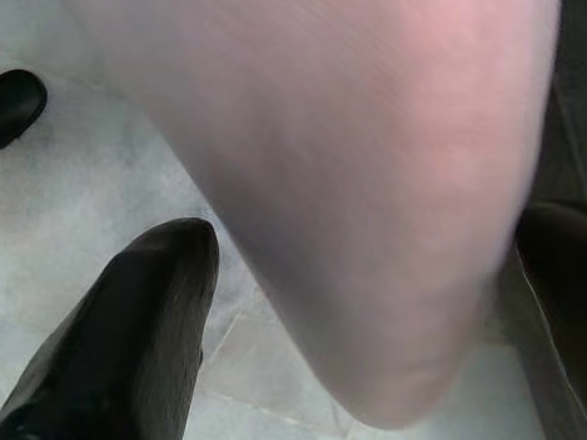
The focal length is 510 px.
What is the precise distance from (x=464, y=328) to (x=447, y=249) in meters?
0.02

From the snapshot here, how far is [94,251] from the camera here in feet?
2.07

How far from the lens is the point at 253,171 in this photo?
0.247ft

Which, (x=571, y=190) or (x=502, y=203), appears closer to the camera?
(x=502, y=203)

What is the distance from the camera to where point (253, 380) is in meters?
0.66

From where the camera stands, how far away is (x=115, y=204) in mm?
624

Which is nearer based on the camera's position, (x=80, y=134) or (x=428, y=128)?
(x=428, y=128)

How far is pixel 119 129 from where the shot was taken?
61.1cm

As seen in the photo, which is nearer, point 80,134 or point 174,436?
point 174,436

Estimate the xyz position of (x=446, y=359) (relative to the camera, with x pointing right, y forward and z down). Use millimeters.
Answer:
(28, 94, 25)

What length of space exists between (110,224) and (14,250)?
0.12 m

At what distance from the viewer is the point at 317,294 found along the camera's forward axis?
3.27 inches

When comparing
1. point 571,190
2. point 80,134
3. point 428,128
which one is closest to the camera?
point 428,128

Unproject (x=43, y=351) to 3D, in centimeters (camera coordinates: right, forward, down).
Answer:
(-3.1, 6.2, 1.6)

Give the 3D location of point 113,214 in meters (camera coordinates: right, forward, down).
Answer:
(-0.225, 0.626, -0.008)

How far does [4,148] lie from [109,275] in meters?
0.65

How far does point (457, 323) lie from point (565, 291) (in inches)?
0.69

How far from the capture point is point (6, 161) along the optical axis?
61.7cm

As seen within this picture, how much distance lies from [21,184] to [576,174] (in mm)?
597

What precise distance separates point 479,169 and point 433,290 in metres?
0.02

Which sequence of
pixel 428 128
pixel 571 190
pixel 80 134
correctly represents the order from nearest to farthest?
pixel 428 128 → pixel 571 190 → pixel 80 134

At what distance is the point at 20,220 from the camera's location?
2.050 feet

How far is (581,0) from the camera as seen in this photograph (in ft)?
0.88
